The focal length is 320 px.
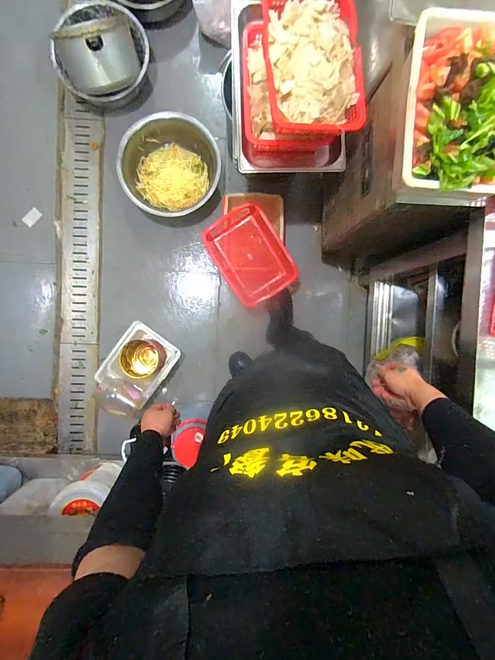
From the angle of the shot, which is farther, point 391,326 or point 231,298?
point 231,298

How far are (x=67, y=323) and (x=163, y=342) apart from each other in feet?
1.56

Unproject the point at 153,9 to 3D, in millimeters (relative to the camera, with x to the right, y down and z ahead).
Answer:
(-398, -1357, 1333)

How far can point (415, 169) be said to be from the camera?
59.7 centimetres

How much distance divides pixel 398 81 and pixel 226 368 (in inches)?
45.14

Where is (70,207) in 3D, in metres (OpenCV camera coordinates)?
(-0.810, -0.558, 1.440)

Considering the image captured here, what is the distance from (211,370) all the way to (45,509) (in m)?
0.80

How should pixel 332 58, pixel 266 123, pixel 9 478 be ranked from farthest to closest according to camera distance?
pixel 9 478 > pixel 266 123 > pixel 332 58

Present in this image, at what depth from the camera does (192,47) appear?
1.43 m

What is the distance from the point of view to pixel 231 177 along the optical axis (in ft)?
4.78

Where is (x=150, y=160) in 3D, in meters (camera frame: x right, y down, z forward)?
(-0.435, -0.765, 1.423)

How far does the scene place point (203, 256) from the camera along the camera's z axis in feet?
4.70

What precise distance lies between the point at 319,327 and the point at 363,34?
3.568ft

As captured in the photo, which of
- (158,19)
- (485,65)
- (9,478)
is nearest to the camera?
(485,65)

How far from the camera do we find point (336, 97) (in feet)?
2.68

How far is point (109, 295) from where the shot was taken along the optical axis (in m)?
1.45

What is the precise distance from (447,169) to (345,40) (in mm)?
543

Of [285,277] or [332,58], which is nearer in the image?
[332,58]

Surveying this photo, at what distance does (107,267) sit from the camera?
1.46 m

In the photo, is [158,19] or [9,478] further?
[158,19]

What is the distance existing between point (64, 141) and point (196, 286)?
2.912ft

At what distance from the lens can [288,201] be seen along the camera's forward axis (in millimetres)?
1468

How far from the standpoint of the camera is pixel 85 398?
4.842 ft
